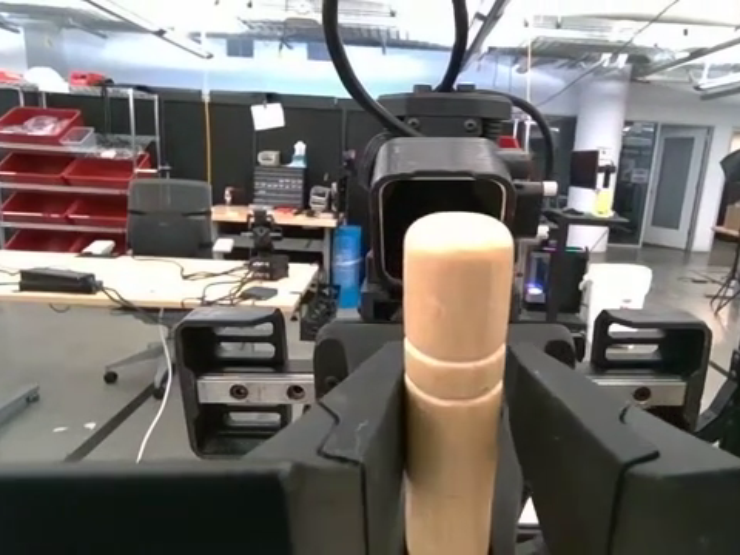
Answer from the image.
Between the surface at <253, 258> and the surface at <3, 336>, the one lying at greater depth is the surface at <3, 336>.
From the viewpoint of this photo, the surface at <79, 457> is 2.30 meters away.
For the surface at <483, 452> versus the surface at <691, 26>, closer to the camera is the surface at <483, 452>.
